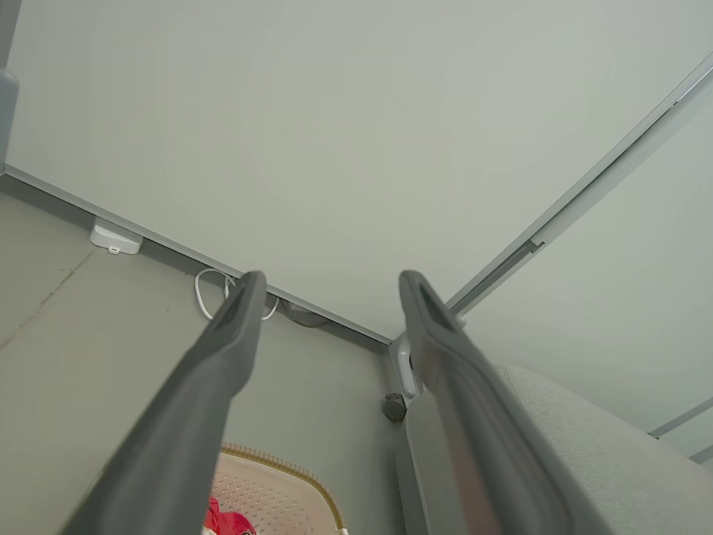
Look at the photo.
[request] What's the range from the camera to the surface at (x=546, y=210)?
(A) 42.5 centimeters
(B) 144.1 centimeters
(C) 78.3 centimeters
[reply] C
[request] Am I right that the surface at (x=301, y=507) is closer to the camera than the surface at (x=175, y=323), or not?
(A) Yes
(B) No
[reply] A
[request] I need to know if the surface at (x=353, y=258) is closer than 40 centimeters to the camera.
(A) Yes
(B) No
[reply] B
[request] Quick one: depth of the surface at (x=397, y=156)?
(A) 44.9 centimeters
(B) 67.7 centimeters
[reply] B
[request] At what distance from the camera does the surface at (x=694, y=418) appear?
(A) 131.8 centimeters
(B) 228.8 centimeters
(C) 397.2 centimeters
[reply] A
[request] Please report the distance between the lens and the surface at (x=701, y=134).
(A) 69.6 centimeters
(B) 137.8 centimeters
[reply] A
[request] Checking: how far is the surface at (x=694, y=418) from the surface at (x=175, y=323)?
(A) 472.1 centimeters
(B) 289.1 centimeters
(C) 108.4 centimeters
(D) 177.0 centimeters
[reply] D
